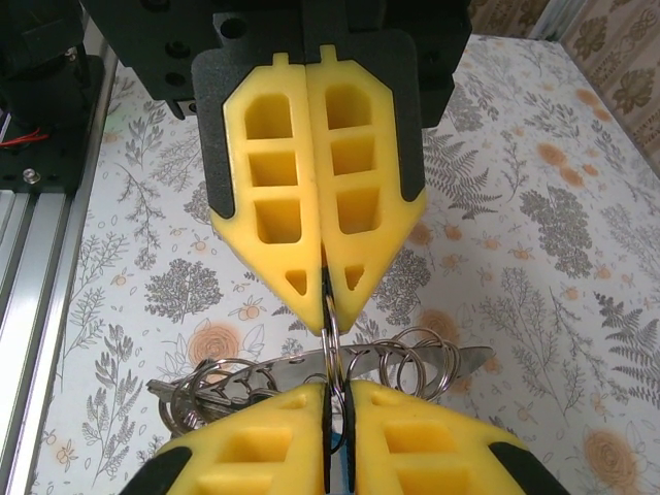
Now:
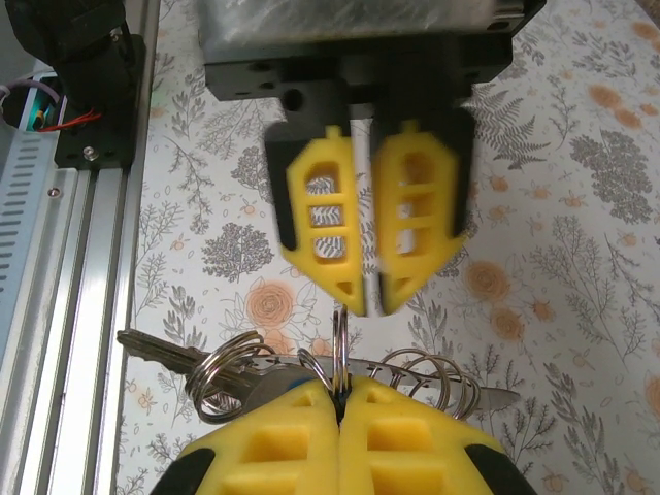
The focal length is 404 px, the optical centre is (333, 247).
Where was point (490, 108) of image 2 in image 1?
[447, 158]
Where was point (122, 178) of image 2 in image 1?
[64, 205]
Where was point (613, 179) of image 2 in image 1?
[557, 234]
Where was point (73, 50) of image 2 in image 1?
[20, 68]
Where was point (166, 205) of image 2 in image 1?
[111, 236]
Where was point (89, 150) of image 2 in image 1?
[29, 172]
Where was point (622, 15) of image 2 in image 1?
[567, 81]
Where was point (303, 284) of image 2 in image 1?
[251, 327]
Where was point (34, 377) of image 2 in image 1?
out of view
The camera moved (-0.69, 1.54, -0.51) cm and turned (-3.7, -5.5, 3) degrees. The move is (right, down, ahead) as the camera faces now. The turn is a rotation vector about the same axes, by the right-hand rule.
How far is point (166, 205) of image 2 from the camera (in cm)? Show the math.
Match in image 1: (111, 236)
Lens distortion: small
Without the rotation = (111, 236) rotated by (3.7, 5.5, -3) degrees = (158, 221)
Parallax in y = 221 − 205 = 16 px
Pixels from centre = 221 − 247 = -26 px
Depth = (focal length × move down − pixels from centre × move ahead) ÷ parallax = (404 × 1.54 − (-26) × (-0.51)) ÷ 16 = (622.16 − 13.26) ÷ 16 = 608.9 ÷ 16 = 38.1 cm
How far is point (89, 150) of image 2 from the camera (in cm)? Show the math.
Match in image 1: (29, 172)
Lens distortion: small
Without the rotation = (29, 172) rotated by (3.7, 5.5, -3) degrees = (79, 165)
Parallax in y = 165 − 150 = 15 px
Pixels from centre = 165 − 247 = -82 px
Depth = (focal length × move down − pixels from centre × move ahead) ÷ parallax = (404 × 1.54 − (-82) × (-0.51)) ÷ 15 = (622.16 − 41.82) ÷ 15 = 580.34 ÷ 15 = 38.7 cm
